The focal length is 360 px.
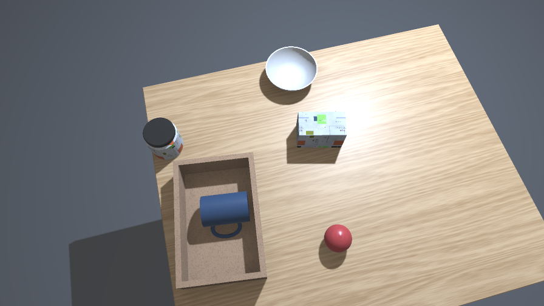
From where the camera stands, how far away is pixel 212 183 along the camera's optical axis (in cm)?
96.2

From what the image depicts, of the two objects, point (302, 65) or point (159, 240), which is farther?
point (159, 240)

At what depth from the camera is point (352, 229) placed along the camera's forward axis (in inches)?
36.28

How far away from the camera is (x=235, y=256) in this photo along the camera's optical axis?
89.3cm

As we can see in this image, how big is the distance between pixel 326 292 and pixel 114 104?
5.416ft

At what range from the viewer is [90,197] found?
1830 mm

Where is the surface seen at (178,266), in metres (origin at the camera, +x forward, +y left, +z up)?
(0.814, 0.208, -0.254)

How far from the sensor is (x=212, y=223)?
0.870 m

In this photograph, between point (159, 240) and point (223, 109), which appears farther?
point (159, 240)

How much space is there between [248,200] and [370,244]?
1.064ft

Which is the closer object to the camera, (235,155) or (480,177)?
(235,155)

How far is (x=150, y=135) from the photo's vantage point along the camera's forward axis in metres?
0.911

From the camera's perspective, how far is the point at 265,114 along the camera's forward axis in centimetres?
104.1

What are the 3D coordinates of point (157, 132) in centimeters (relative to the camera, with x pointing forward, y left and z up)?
(91.5, 28.7, 5.3)

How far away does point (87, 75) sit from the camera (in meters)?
2.097

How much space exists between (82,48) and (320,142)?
1835 mm

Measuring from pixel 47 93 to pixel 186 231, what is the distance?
5.369ft

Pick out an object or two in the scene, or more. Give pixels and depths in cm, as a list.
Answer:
- bowl [291, 68]: 109.4 cm
- jar [163, 138]: 90.8 cm
- box [320, 129]: 93.3 cm
- mug [224, 211]: 86.1 cm
